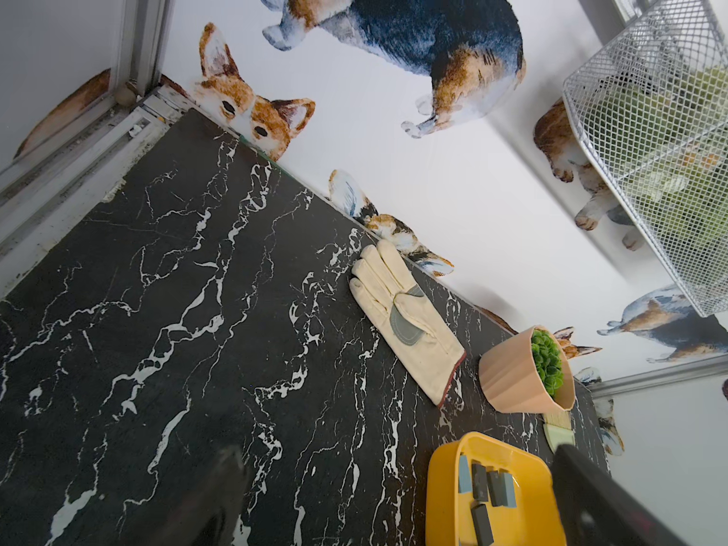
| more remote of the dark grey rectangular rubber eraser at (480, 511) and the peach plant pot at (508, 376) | The peach plant pot |
